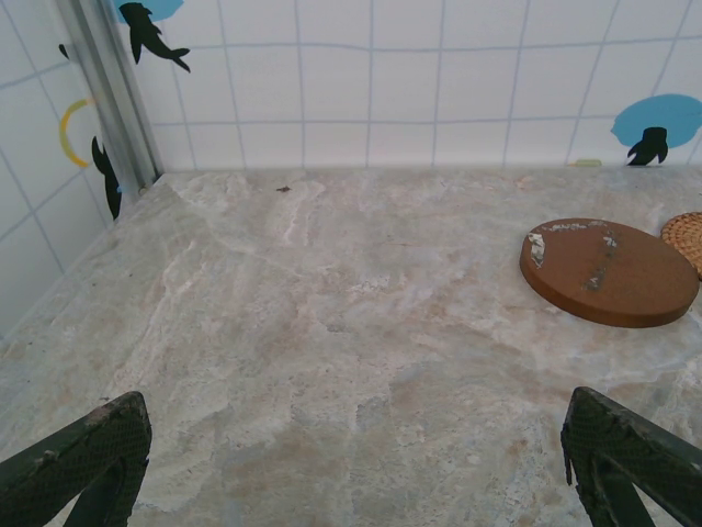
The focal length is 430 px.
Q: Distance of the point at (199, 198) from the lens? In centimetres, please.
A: About 42.2 cm.
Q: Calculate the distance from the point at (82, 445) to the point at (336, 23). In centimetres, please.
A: About 43.3 cm.
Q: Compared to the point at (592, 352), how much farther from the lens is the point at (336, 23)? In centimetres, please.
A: About 16.8 cm.
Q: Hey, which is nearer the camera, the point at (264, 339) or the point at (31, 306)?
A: The point at (264, 339).
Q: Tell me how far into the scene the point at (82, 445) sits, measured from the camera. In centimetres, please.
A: About 7.4 cm.
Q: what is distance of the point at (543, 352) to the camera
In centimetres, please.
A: About 24.9 cm.
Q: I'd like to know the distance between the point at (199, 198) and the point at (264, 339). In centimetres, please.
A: About 21.4 cm.
